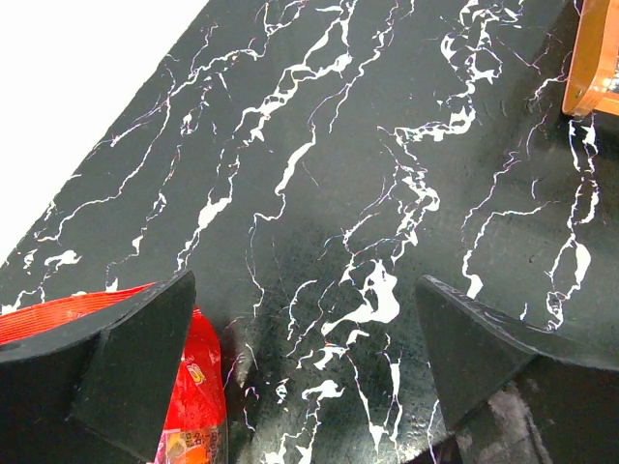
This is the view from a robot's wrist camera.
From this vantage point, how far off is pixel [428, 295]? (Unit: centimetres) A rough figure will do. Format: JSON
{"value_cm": 14}
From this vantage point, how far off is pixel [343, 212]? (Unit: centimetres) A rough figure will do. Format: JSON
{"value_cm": 25}
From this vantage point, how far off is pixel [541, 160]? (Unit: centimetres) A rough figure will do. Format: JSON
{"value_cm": 26}
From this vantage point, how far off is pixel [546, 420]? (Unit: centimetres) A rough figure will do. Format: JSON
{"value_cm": 7}
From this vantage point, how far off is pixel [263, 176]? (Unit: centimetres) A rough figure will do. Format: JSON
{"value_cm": 27}
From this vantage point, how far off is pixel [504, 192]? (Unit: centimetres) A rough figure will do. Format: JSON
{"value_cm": 25}
